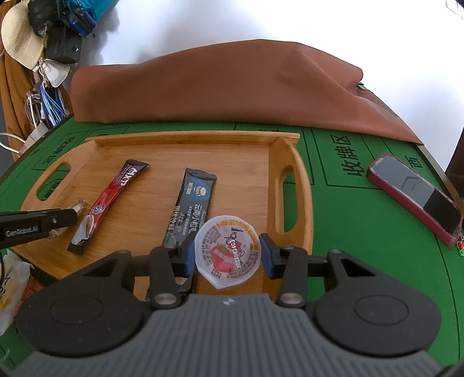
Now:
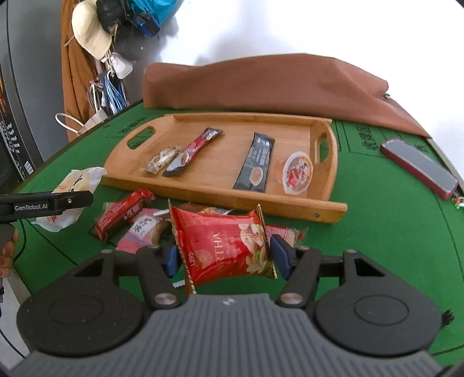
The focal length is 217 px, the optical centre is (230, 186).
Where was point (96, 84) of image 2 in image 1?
[33, 96]
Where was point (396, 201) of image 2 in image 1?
[392, 272]
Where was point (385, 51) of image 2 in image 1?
[356, 35]
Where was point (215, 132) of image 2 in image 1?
[135, 169]
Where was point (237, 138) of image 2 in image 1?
[165, 178]
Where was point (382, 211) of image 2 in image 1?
hidden
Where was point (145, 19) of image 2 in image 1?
[78, 16]
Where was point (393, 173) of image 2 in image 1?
[387, 218]
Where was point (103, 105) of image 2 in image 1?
[42, 117]
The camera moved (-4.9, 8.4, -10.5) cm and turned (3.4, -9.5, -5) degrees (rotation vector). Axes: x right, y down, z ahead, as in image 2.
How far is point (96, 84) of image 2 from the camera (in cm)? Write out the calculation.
Same point in image 1: (33, 96)
Lens distortion: too large to triangulate
Depth ≈ 83.6 cm
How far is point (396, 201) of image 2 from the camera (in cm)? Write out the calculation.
Same point in image 1: (392, 272)
Lens distortion: too large to triangulate
Depth ≈ 22.3 cm
